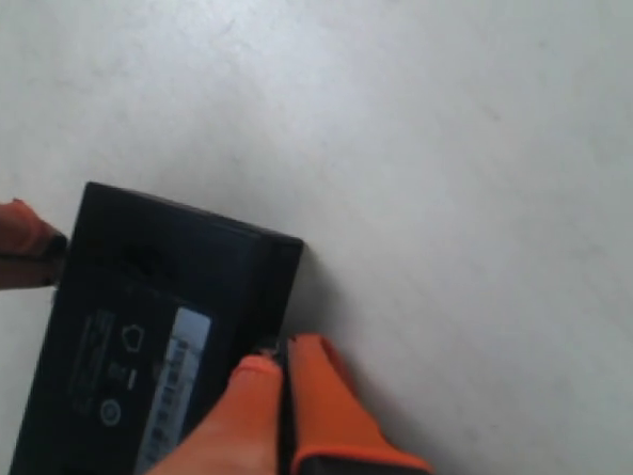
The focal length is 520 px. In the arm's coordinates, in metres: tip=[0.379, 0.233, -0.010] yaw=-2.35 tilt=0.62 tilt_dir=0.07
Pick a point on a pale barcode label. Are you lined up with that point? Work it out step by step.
Pale barcode label: pixel (161, 434)
Where the gripper would land, going straight down: (288, 376)
Error right in the picture ≈ -0.013 m
Error up in the picture ≈ -0.008 m
Picture right, in the arm's axes = (cos(yaw), sin(yaw)) = (cos(-2.35), sin(-2.35)) = (-0.703, -0.711)
Picture up, in the arm's axes = (-sin(yaw), cos(yaw)) = (0.711, -0.703)
Move = error right * picture right + error up * picture up = -0.013 * (-0.703, -0.711) + (-0.008) * (0.711, -0.703) = (0.003, 0.015) m
Goal = tip + move = (0.379, 0.233) + (0.003, 0.015) = (0.382, 0.248) m
Length of the move = sqrt(0.003^2 + 0.015^2) = 0.015 m
Lined up (within 0.02 m)? 0.015 < 0.02, so yes
